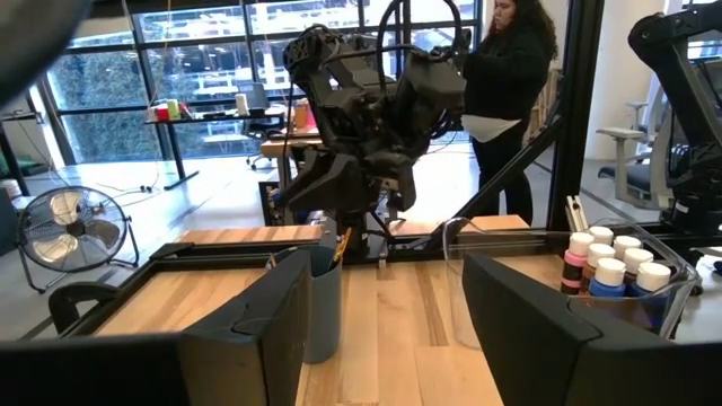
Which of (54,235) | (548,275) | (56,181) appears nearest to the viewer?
(548,275)

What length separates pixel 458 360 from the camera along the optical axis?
42.2 cm

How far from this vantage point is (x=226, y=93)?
429.7cm

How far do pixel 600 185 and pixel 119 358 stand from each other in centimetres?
387.5

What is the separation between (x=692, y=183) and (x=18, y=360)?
826 mm

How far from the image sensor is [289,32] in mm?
4157

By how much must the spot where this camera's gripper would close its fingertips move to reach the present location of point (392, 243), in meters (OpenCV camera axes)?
(0.043, 0.049, 0.568)

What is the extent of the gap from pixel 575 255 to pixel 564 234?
0.160 m

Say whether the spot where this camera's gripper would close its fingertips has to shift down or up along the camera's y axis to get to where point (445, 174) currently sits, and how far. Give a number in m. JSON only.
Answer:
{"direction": "up", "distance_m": 0.348}

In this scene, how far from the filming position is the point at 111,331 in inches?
20.10

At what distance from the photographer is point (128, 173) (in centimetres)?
419.6

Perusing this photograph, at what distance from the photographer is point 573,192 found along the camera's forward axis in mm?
591

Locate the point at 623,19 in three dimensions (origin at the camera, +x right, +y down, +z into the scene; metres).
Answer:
(2.546, -1.830, 3.538)

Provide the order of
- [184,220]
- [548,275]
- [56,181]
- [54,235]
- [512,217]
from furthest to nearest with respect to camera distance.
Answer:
[56,181] → [184,220] → [54,235] → [512,217] → [548,275]

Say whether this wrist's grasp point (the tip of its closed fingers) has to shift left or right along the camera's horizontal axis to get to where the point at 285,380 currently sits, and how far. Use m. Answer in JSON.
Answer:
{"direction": "left", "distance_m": 0.025}

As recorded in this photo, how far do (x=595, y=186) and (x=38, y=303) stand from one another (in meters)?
4.174

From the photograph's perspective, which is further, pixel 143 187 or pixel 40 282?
pixel 143 187

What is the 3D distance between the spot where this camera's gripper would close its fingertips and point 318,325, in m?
0.325

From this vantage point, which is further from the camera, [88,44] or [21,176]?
[88,44]

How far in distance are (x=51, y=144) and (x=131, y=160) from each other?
88.2cm

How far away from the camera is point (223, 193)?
12.200ft

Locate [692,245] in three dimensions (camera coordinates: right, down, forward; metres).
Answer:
(0.564, 0.067, 0.620)

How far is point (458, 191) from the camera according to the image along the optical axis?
3255mm

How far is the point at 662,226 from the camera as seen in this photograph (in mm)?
656

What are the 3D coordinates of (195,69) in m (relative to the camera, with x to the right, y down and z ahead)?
(-1.960, -1.603, 4.242)

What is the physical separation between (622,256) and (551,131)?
222 mm

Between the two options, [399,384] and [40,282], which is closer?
[399,384]
